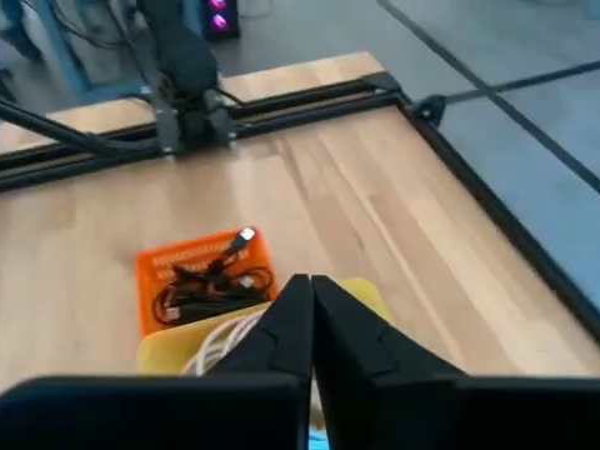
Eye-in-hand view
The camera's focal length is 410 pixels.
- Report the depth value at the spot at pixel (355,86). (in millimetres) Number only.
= 759
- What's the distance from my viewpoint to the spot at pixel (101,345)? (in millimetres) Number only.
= 462
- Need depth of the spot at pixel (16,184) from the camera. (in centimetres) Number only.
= 61.4
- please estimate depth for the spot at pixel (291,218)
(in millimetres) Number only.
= 587
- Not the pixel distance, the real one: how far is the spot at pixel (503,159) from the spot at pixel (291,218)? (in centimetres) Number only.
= 165.2
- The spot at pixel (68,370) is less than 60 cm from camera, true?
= Yes
